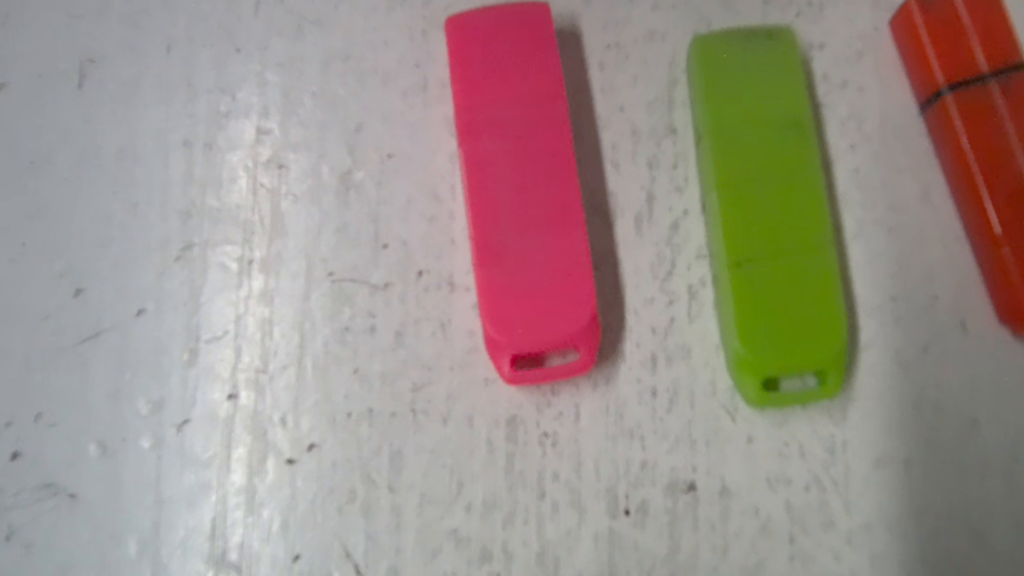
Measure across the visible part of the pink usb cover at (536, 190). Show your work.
Physical span ≈ 1.7 cm
Edge pixels: (466, 200), (579, 185)
Span in the image = √((579 − 466)² + (200 − 185)²) = 114 px
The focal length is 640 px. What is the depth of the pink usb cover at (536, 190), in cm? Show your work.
Depth = focal length × physical span / span in the image = 640 × 1.7 / 114 = 9.5 cm
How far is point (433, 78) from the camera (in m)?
0.110
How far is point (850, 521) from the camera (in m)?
0.102
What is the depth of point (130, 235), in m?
0.106
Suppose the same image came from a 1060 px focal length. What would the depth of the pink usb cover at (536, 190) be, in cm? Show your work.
Depth = focal length × physical span / span in the image = 1060 × 1.7 / 114 = 15.8 cm
